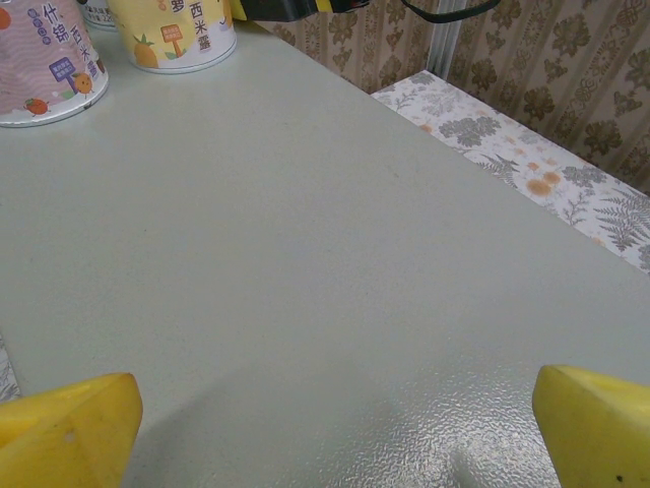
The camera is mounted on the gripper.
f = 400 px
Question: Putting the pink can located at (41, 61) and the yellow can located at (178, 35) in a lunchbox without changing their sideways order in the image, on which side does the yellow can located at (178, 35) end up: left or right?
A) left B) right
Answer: B) right

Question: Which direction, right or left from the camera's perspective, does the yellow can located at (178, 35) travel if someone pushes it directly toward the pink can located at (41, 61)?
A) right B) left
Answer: B) left

